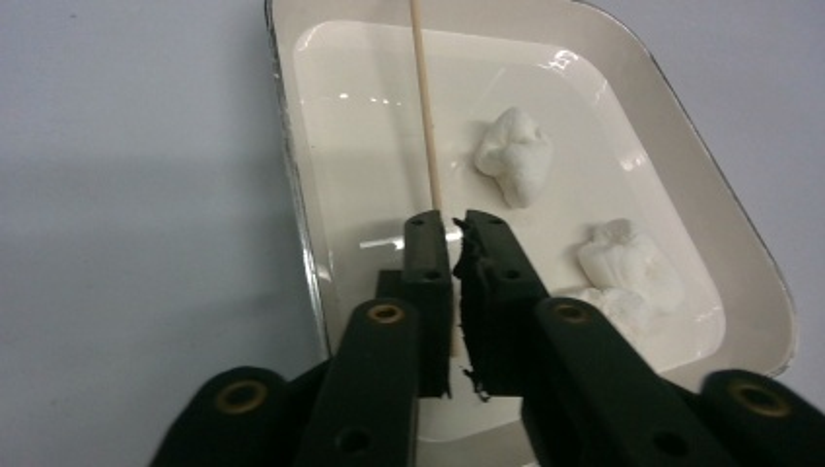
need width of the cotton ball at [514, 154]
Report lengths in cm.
It's about 2.6 cm across.
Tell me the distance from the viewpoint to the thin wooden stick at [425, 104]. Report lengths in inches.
Approximately 5.5 in.
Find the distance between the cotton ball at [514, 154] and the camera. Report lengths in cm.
12.7 cm or so.
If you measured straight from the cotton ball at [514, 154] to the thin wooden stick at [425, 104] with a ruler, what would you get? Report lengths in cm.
Looks like 3.5 cm.
